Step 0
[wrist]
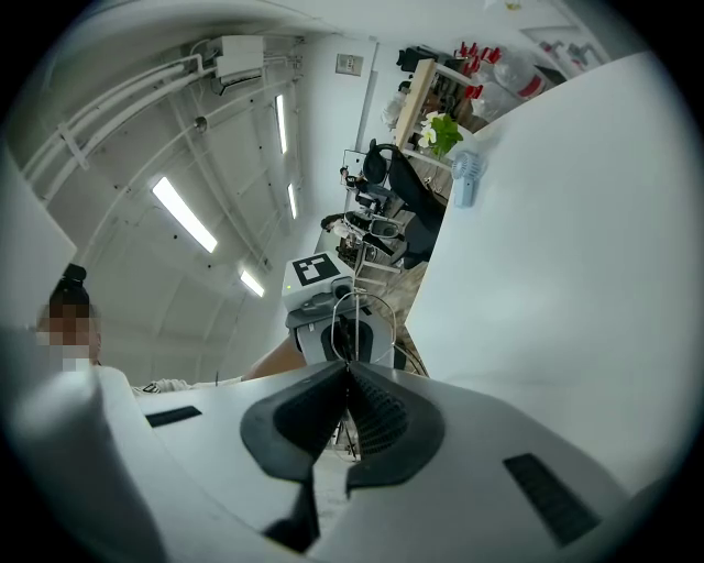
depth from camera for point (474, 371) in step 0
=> 22 cm.
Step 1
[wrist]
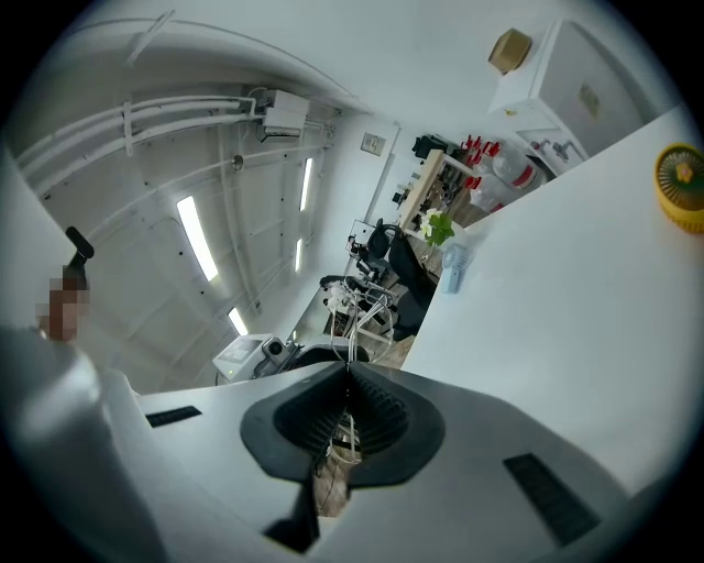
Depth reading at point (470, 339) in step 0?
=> 25 cm.
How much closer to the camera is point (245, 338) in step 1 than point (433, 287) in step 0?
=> 14 cm.
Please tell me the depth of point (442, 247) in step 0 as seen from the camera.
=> 38 cm.
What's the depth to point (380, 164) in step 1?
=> 369 cm.
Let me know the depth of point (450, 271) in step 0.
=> 34 cm.
